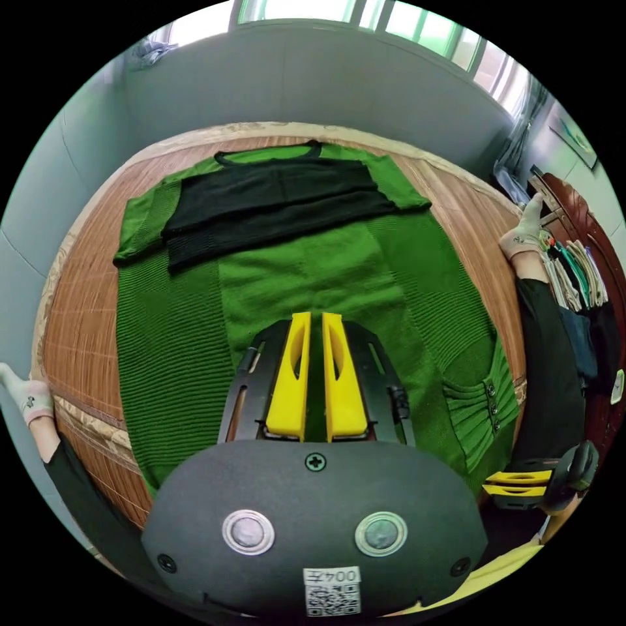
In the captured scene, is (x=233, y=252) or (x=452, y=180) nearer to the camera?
(x=233, y=252)

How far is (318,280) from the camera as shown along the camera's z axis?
20.3 centimetres

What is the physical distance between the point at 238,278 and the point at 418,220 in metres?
0.306

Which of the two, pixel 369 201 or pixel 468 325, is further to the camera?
pixel 369 201

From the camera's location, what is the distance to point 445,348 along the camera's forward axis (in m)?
0.194

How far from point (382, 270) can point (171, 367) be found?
0.268 meters

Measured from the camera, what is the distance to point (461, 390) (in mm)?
175

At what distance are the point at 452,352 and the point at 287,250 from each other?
0.244m

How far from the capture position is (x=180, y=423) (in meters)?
0.136

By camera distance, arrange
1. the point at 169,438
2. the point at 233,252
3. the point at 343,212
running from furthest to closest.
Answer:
the point at 343,212, the point at 233,252, the point at 169,438

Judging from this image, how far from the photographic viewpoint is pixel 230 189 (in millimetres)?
234

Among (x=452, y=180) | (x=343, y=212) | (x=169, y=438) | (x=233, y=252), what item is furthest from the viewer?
(x=452, y=180)

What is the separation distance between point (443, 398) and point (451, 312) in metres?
0.117

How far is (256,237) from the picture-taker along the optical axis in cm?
21.1

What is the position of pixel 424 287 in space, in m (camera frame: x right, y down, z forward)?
(0.147, -0.041, 0.220)

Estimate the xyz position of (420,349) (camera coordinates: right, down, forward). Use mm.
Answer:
(122, 35, 190)

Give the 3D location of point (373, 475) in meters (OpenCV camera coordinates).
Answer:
(0.017, 0.046, 0.041)

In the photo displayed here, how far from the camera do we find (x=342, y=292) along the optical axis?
202 millimetres

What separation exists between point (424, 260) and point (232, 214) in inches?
11.04

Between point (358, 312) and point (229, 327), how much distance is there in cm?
13.6

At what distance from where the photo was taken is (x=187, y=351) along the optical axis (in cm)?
16.2

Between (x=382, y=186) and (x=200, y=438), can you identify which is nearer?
(x=200, y=438)

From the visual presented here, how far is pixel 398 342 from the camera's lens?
190mm
